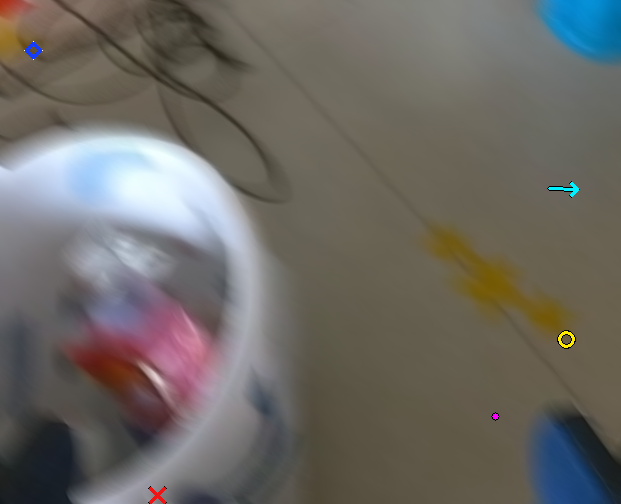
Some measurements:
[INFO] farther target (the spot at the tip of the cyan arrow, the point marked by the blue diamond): The point marked by the blue diamond.
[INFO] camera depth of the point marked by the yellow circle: 19 in.
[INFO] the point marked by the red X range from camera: 8 in.
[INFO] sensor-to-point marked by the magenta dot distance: 19 in.
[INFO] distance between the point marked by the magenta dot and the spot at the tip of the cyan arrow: 10 in.
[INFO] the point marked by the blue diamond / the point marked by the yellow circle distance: 29 in.
